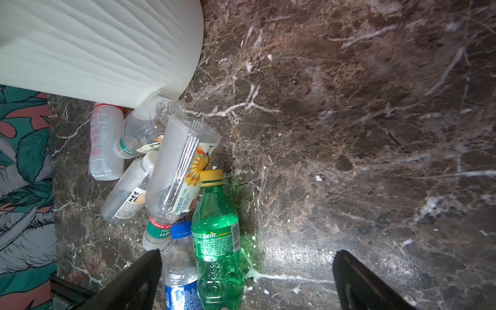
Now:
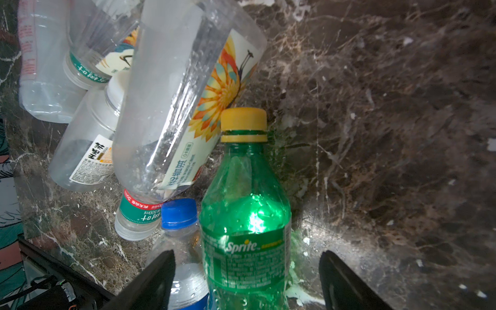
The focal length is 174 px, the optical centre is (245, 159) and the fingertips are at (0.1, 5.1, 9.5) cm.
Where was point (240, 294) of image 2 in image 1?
[209, 261]
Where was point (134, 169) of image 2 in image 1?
[157, 203]
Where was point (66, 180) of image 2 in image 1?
[111, 217]
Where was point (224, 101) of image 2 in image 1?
[201, 167]
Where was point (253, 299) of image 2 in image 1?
[216, 263]
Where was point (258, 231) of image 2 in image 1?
[217, 227]
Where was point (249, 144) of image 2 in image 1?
[214, 186]
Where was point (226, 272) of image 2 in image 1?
[202, 250]
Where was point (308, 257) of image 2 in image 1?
[256, 248]
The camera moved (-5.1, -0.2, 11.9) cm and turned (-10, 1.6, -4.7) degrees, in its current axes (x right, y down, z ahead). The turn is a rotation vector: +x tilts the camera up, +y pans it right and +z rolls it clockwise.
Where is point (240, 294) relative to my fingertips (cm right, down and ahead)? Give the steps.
Match in image 1: (209, 261)
Lens distortion: small
With the camera's turn undone = (209, 261) rotated by (10, -1.6, 4.7) degrees = (200, 221)
Parallax in y = 221 - 294 = -73 px
Pixels from centre = 221 - 159 = 62 px
Depth = (focal length × move down - pixels from centre × move ahead) / parallax = (174 × (-0.2) - 62 × 11.9) / (-73) = (-34.8 - 737.8) / (-73) = -772.6 / (-73) = 10.6 cm
Right of the camera ≈ -0.3 cm
Down from the camera ≈ 7.7 cm
Offset = (right, down, depth) - fingertips = (-0.3, 7.7, 10.6) - (0.1, 5.1, 9.5) = (-0.4, 2.6, 1.1) cm
Between the fingers? no
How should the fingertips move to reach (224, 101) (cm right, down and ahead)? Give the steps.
Match in image 1: (201, 167)
Lens distortion: small, but non-square pixels can throw off triangulation
Estimated depth ≈ 11.2 cm
Right of the camera ≈ -1.4 cm
Down from the camera ≈ -3.4 cm
Offset = (right, down, depth) - fingertips = (-1.4, -3.4, 11.2) - (0.1, 5.1, 9.5) = (-1.5, -8.5, 1.7) cm
Between the fingers? no
